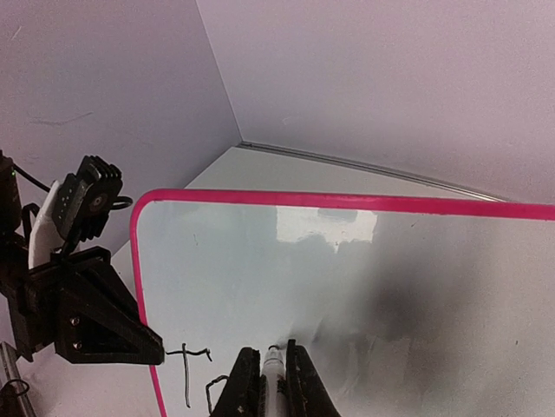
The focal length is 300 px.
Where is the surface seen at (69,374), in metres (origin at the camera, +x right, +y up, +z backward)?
(-0.326, -0.267, -0.354)

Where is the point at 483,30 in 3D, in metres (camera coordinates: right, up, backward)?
(0.289, 0.243, -0.286)

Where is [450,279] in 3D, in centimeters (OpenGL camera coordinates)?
(7.0, -2.8, -10.1)

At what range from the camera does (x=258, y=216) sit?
0.132 meters

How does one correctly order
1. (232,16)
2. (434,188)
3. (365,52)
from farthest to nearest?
(232,16) → (434,188) → (365,52)

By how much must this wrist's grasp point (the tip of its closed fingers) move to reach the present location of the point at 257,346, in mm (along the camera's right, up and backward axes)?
(-10, -18, -47)

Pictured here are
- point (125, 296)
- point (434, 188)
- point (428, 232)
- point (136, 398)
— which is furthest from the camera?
point (434, 188)

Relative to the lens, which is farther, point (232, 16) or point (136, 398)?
point (232, 16)

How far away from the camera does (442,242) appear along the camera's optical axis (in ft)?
0.333

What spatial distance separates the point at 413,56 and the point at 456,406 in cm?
44.9

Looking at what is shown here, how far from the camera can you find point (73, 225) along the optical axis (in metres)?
0.159

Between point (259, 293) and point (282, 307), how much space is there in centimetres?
1.3

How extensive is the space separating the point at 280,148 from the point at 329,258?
2.007 ft

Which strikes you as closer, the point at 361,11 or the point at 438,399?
the point at 438,399

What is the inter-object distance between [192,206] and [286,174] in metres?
0.469

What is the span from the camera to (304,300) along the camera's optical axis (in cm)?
12.8

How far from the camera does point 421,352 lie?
10.7 cm

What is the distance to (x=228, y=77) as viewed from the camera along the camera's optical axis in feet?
2.173

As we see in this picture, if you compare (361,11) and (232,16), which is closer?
(361,11)

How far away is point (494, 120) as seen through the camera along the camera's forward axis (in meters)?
0.357

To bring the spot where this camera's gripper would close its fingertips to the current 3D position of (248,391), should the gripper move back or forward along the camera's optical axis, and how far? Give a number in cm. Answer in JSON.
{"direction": "back", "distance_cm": 2.8}

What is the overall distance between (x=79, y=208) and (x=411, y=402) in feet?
0.683

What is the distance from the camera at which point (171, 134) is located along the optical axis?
2.058 feet

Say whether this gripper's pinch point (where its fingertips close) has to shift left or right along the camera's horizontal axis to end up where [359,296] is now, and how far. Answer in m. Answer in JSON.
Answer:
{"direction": "right", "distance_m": 0.034}

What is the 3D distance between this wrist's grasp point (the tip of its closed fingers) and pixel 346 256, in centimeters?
4.9

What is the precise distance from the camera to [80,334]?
6.47 inches

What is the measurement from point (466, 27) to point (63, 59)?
639 millimetres
